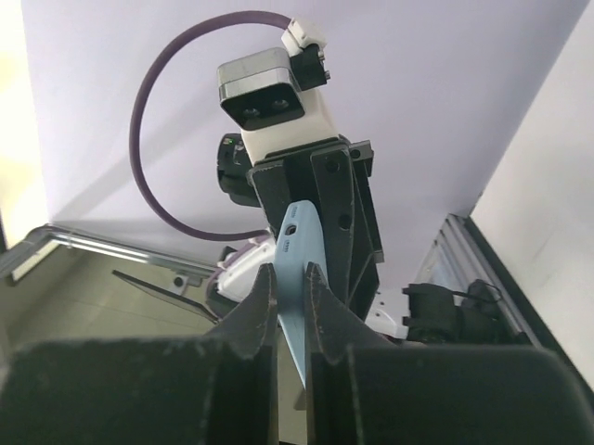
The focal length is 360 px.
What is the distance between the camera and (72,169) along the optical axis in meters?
0.808

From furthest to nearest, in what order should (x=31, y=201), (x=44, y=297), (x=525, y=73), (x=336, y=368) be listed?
(x=44, y=297), (x=31, y=201), (x=525, y=73), (x=336, y=368)

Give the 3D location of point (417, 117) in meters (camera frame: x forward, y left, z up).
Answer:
(0.699, -0.231, 0.214)

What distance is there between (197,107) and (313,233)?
0.624m

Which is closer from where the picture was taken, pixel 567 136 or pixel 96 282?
pixel 567 136

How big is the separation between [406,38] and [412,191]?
0.300 m

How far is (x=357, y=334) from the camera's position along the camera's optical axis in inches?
3.10

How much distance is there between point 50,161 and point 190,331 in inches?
101.88

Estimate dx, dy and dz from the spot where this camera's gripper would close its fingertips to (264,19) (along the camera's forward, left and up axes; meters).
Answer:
(0.063, 0.018, 0.140)

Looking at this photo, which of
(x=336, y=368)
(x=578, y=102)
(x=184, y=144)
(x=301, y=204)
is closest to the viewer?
(x=336, y=368)

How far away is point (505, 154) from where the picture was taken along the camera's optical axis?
639mm

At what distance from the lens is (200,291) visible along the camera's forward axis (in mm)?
930

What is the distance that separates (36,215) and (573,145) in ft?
11.106

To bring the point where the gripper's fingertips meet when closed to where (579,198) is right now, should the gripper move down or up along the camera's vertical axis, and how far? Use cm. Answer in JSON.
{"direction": "up", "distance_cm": 5.4}

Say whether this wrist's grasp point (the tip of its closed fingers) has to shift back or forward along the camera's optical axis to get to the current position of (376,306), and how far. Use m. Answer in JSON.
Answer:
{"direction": "forward", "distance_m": 0.364}

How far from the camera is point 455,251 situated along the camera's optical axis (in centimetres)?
73.2

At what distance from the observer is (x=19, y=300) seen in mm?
3107

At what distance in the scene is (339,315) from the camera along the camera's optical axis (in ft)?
0.294

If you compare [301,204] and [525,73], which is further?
[525,73]

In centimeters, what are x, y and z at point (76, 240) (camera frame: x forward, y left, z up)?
(89.8, 55.4, -3.3)

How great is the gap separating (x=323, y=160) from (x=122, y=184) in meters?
0.743

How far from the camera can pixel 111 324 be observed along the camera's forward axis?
3033 millimetres

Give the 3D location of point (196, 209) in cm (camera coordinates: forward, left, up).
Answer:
(83.9, 23.6, 4.3)

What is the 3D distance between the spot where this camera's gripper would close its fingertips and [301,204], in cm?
4.7

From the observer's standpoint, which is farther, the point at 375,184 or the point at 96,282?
the point at 96,282

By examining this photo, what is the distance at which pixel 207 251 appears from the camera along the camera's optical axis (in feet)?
2.955

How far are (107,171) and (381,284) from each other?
2.313ft
